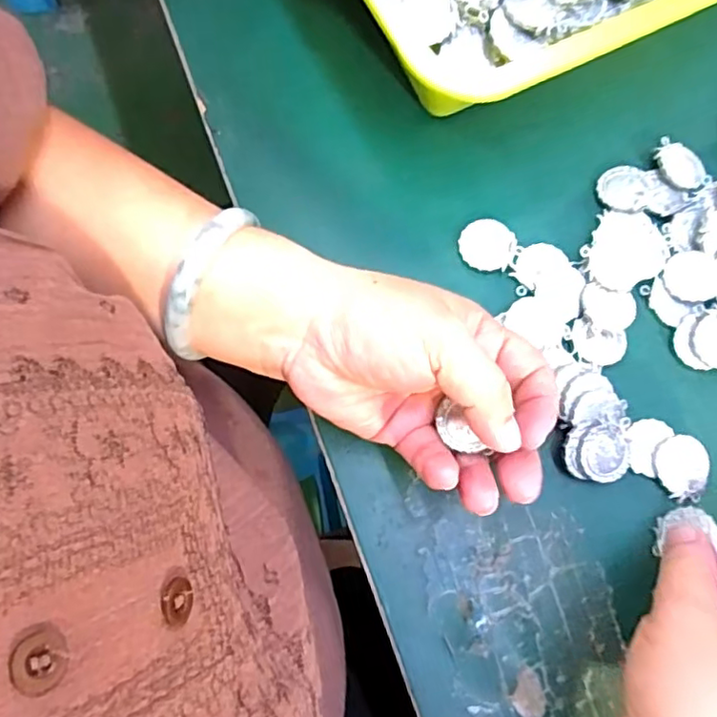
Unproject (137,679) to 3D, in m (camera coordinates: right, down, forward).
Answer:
(-0.055, 0.081, 0.156)

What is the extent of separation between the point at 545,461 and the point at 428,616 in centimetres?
9.0

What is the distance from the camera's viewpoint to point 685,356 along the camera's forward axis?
0.310 m

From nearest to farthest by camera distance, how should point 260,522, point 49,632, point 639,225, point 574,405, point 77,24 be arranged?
point 49,632 < point 260,522 < point 574,405 < point 639,225 < point 77,24

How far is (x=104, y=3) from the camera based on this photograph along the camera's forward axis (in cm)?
120.3

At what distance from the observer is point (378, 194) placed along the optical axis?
32.8 cm

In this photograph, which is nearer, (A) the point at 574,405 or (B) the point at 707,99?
(A) the point at 574,405

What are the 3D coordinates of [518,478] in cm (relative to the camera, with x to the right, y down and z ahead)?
(6.4, 4.8, 24.7)

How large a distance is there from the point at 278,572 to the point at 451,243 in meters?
0.182

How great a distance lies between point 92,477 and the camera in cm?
16.3

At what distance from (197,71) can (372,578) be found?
28.2 centimetres

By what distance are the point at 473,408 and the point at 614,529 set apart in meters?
0.116

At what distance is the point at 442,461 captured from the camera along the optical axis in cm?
23.5

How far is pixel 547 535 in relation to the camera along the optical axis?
29.0 centimetres

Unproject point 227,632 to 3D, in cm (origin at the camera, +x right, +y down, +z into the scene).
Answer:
(-3.9, 8.2, 18.5)

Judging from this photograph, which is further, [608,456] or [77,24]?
[77,24]

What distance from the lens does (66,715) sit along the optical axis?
0.143m

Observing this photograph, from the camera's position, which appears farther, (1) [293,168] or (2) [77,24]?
(2) [77,24]

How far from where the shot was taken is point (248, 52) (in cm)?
34.8

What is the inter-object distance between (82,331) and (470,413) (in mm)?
137

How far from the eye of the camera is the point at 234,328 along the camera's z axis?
0.248m

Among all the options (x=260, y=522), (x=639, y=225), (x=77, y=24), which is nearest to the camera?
(x=260, y=522)

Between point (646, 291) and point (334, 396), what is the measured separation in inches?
7.08
